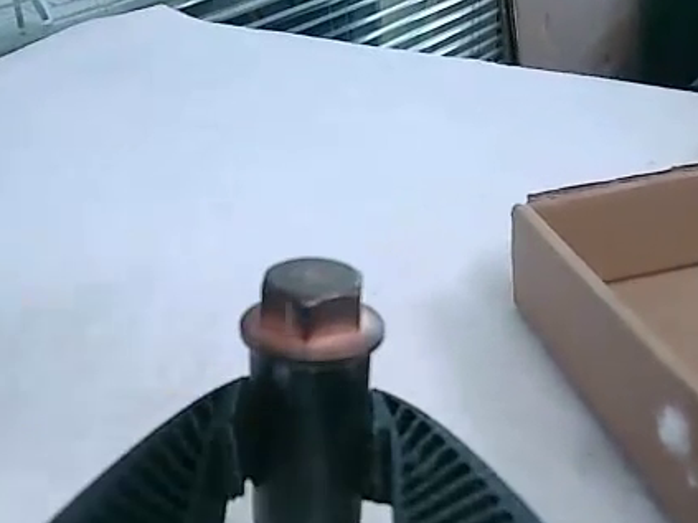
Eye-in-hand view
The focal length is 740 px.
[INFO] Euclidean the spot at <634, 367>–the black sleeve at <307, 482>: 10.8 centimeters.
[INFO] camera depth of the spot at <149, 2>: 78.8 centimeters.
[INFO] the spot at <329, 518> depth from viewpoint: 12.4 centimeters.
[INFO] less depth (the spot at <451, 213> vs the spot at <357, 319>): The spot at <357, 319>.
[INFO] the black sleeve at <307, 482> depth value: 12.0 centimeters.
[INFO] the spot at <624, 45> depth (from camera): 121.9 centimeters.
